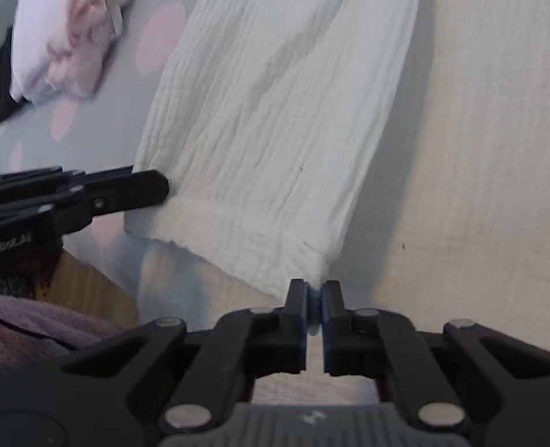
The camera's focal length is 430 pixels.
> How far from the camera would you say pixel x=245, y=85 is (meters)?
0.239
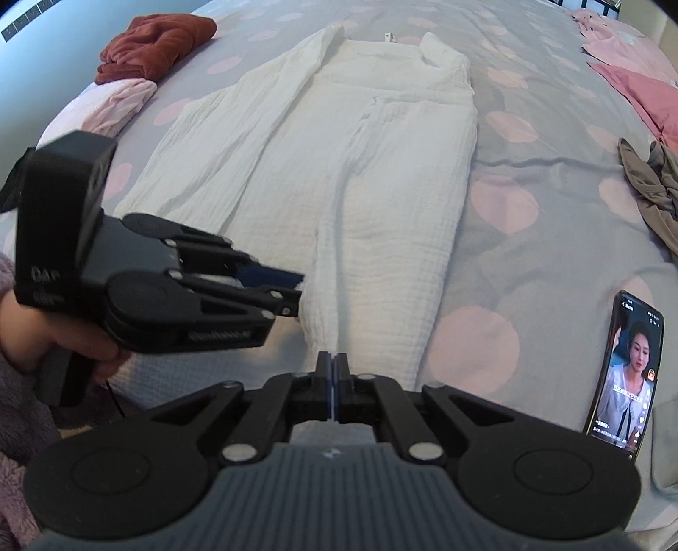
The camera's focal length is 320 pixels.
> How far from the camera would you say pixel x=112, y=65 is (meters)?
0.438
